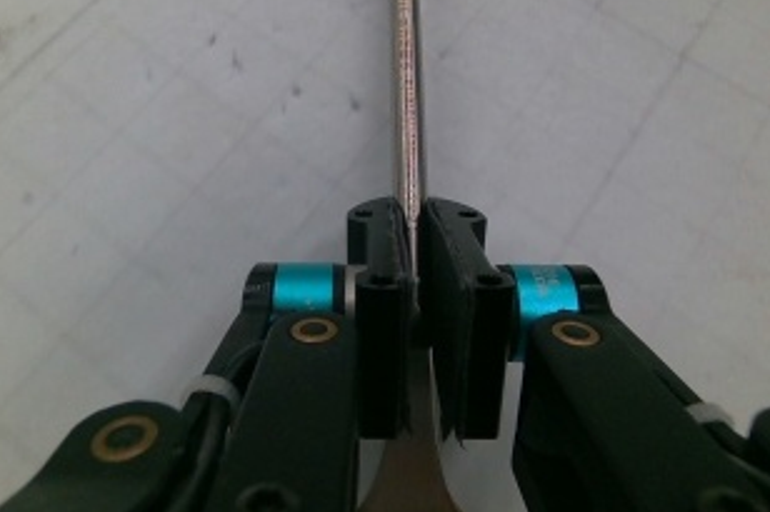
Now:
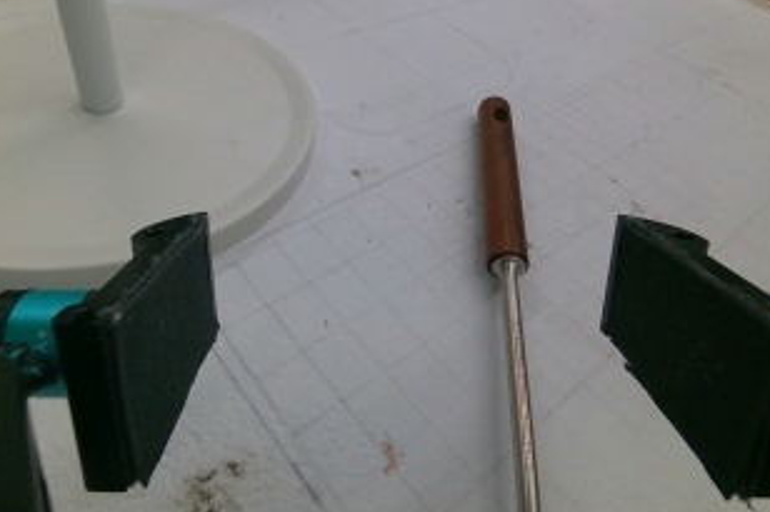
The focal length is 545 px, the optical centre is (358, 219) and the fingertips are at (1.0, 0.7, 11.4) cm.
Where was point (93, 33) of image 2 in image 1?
out of view
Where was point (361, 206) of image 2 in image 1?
[7, 117]
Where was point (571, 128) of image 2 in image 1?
out of view
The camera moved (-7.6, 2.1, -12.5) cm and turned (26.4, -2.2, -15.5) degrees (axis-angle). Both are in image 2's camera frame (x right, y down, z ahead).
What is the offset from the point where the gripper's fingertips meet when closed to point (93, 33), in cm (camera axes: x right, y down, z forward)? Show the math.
Match in image 1: out of view, so can't triangulate
Depth ≈ 23.4 cm
Right of the camera ≈ -11.5 cm
Down from the camera ≈ -8.1 cm
Offset = (right, down, depth) − fingertips = (-11.5, -8.1, 23.4) − (1.0, 0.7, 11.4) = (-12.5, -8.8, 12.0) cm
If I closed now, would that point be between the fingertips? no
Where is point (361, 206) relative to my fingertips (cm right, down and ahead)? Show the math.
Match in image 1: (7, 117)
Lens distortion: small
Without the rotation = (7, 117) rotated by (-26.4, 2.2, 15.5) degrees = (46, 283)
Shift in x = 46 − 361 = -315 px
Pixels from centre = 46 − 358 = -312 px
Depth = (focal length × move right − pixels from centre × move ahead) / shift = (545 × (-7.6) − (-312) × (-12.5)) / (-315) = (-4142 − 3900) / (-315) = -8042 / (-315) = 25.5 cm
Right of the camera = (x − centre x) × depth / focal length = (361 − 358) × 25.5 / 545 = 0.1 cm
Down from the camera = (y − centre y) × depth / focal length = (206 − 219) × 25.5 / 545 = -0.6 cm
Offset = (right, down, depth) − fingertips = (0.1, -0.6, 25.5) − (1.0, 0.7, 11.4) = (-0.9, -1.3, 14.1) cm
If I closed now, would that point be between the fingertips? no
